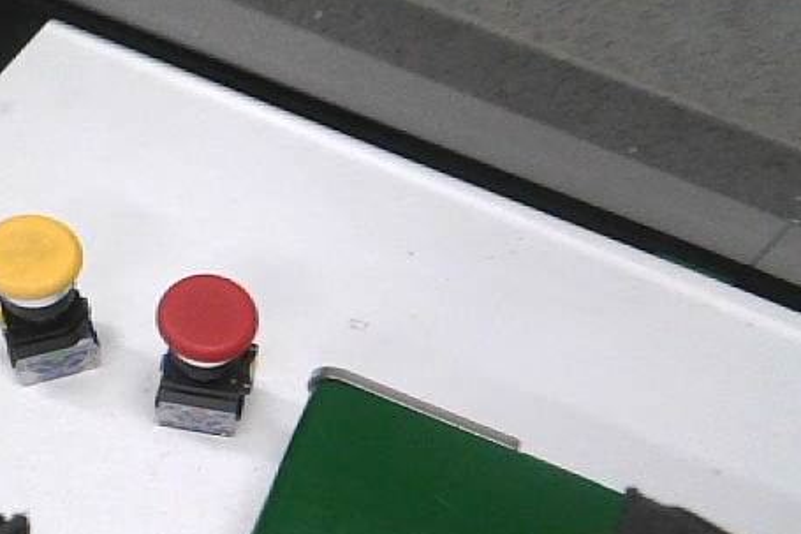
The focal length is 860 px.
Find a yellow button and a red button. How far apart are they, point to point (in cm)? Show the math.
Yellow button: at (30, 256), depth ≈ 32.0 cm
Red button: at (206, 316), depth ≈ 32.0 cm
Offset across the image ≈ 6.9 cm
Depth offset = 32.0 - 32.0 = 0.0 cm
Total distance = √(offset across the image² + depth offset²) = √(6.9² + 0.0²) = 6.9 cm
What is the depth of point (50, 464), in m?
0.36
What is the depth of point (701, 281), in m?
0.47
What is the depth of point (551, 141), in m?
0.44
